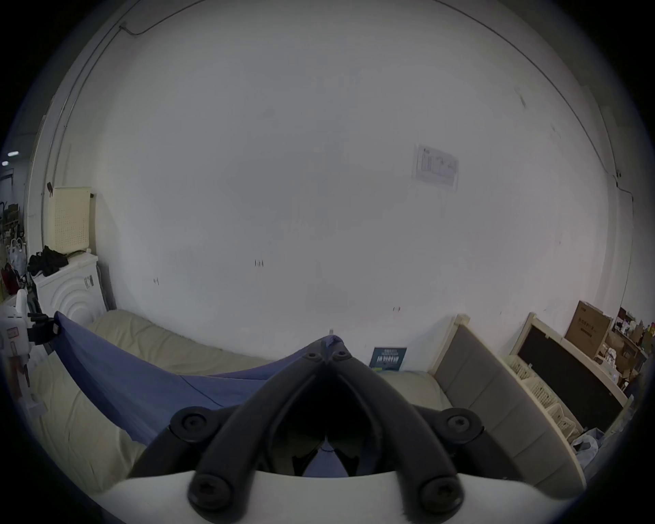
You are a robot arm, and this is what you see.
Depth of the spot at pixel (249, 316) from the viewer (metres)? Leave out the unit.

0.816

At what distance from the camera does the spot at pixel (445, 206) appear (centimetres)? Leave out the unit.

70.3

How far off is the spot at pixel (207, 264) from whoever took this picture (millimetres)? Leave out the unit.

763

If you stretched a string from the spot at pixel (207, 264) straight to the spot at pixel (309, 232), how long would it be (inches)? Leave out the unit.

19.1

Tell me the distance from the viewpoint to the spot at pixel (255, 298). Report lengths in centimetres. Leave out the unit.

79.7

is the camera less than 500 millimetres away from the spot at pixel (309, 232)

no

